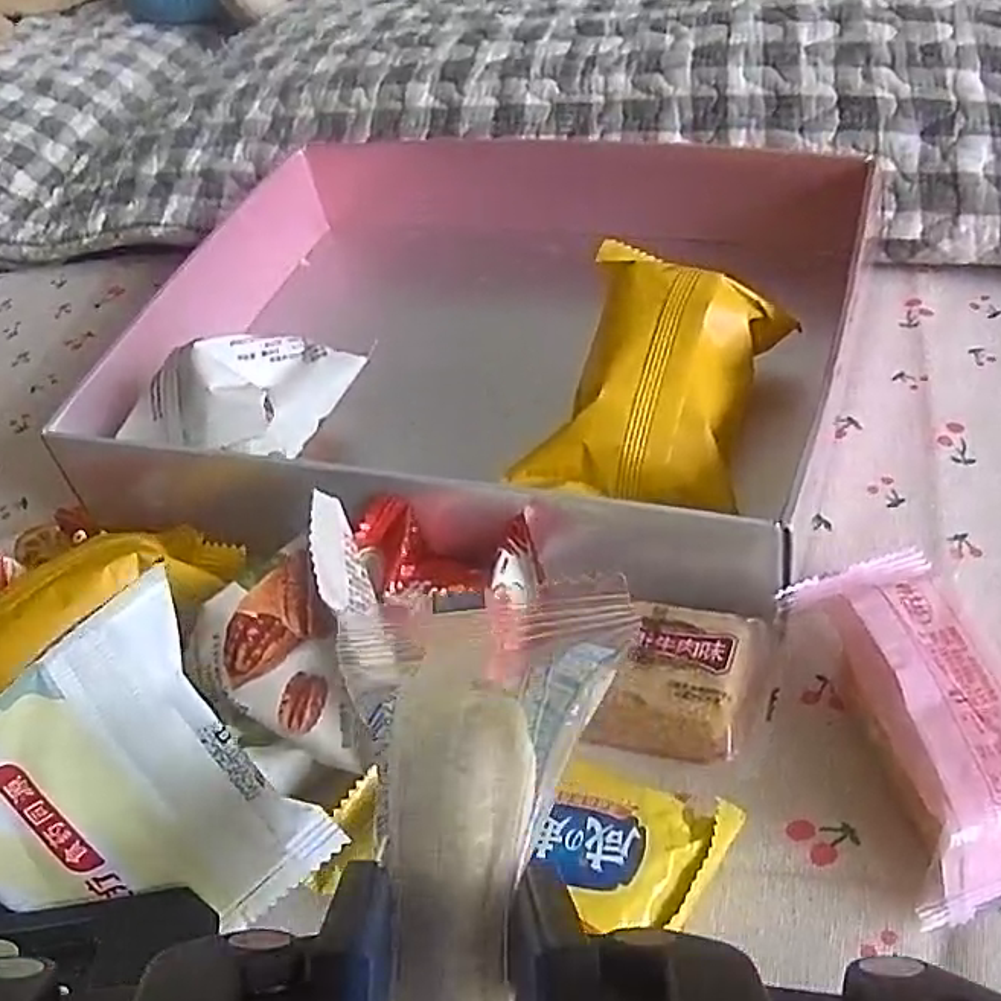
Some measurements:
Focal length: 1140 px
In the frame, is the pink box seen at (444, 262) to the right or to the left of the white packet seen at (224, 392)?
right
Keeping the pink box seen at (444, 262) where it is, which way must the yellow snack packet seen at (665, 386) be moved to reach it, right or left?
left
Hey, quick question: would the white packet seen at (224, 392) be narrow enough for the gripper if the fingers open to 4.5 centimetres?
nope
